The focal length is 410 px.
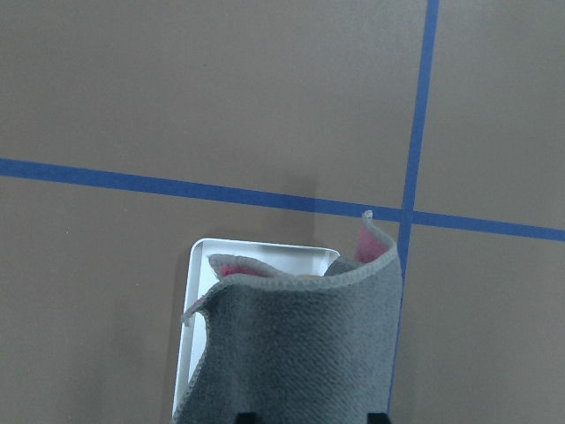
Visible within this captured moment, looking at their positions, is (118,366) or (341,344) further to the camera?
(118,366)

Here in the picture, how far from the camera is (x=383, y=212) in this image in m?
0.311

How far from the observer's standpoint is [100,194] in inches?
9.98

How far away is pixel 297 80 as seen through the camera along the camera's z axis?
0.939ft

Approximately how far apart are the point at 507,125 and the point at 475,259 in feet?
0.373

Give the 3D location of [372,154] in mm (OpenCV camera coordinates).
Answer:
(66, -45, 305)

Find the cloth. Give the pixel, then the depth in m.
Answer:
[300, 345], 0.155 m

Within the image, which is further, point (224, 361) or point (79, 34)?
point (79, 34)

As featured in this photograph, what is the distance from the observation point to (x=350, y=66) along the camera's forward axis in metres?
0.297

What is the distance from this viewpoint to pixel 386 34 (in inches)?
11.96

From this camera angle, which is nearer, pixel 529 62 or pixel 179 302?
pixel 179 302

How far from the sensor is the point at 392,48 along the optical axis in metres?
0.306

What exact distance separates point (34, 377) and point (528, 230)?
385mm

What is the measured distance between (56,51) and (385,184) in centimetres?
23.4

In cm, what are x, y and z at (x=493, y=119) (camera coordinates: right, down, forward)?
(17.2, -7.7, 33.5)

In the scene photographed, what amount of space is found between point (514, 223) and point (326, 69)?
0.206 m

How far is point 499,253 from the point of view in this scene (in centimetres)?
34.4

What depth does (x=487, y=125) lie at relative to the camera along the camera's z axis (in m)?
0.334
